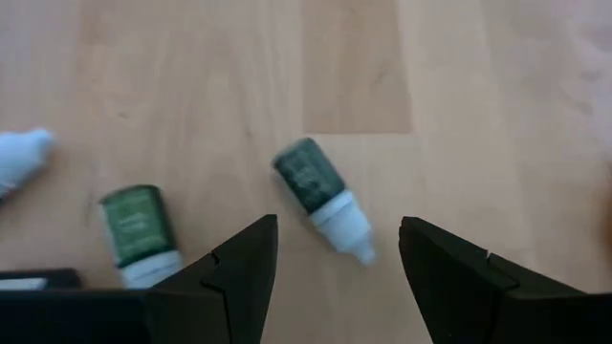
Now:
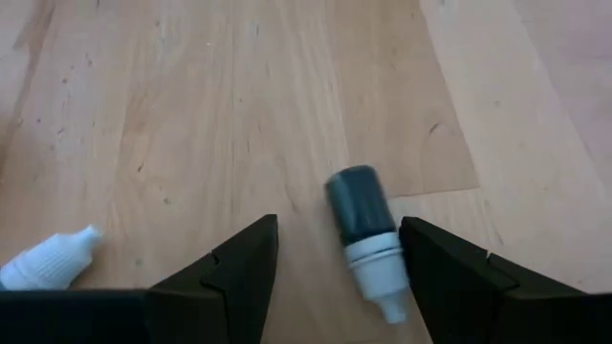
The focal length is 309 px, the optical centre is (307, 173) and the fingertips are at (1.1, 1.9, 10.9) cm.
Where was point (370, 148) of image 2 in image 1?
[322, 87]
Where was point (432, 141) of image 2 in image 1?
[378, 88]
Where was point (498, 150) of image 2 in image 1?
[434, 102]
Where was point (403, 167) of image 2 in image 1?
[349, 108]
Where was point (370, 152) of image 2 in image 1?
[321, 90]
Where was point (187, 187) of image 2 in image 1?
[144, 104]
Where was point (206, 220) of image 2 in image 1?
[162, 138]
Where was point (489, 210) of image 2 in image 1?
[417, 154]
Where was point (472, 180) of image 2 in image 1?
[408, 125]
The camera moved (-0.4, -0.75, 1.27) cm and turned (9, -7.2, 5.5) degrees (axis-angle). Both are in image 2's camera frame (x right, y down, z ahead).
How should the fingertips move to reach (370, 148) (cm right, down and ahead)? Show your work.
In image 1: (322, 87)
Lens distortion: small
With the camera's turn undone = (322, 87) rotated by (-9, 7.2, -5.5) degrees = (354, 134)
Disparity in x = 354 - 370 = -16 px
Pixels from centre = 354 - 307 = 47 px
Depth = (focal length * move right - pixels from centre * move ahead) / disparity = (309 * (-0.4) - 47 * 1.27) / (-16) = (-123.6 - 59.69) / (-16) = -183.29 / (-16) = 11.5 cm
Right of the camera = (x - centre x) * depth / focal length = (370 - 307) * 11.5 / 309 = 2.3 cm
Down from the camera = (y - centre y) * depth / focal length = (148 - 173) * 11.5 / 309 = -0.9 cm
Offset = (right, down, depth) - fingertips = (2.3, -0.9, 11.5) - (1.1, 1.9, 10.9) = (1.2, -2.8, 0.6) cm
Is that point where the fingertips would close? no
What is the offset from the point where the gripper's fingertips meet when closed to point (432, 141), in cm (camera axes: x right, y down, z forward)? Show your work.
In image 1: (378, 88)
Lens distortion: small
With the camera's turn undone = (378, 88) rotated by (-9, 7.2, -5.5) degrees = (411, 128)
Disparity in x = 411 - 432 = -21 px
Pixels from centre = 411 - 307 = 104 px
Depth = (focal length * move right - pixels from centre * move ahead) / disparity = (309 * (-0.4) - 104 * 1.27) / (-21) = (-123.6 - 132.08) / (-21) = -255.68 / (-21) = 12.2 cm
Right of the camera = (x - centre x) * depth / focal length = (432 - 307) * 12.2 / 309 = 4.9 cm
Down from the camera = (y - centre y) * depth / focal length = (141 - 173) * 12.2 / 309 = -1.3 cm
Offset = (right, down, depth) - fingertips = (4.9, -1.3, 12.2) - (1.1, 1.9, 10.9) = (3.8, -3.2, 1.3) cm
Is that point where the fingertips would close? no
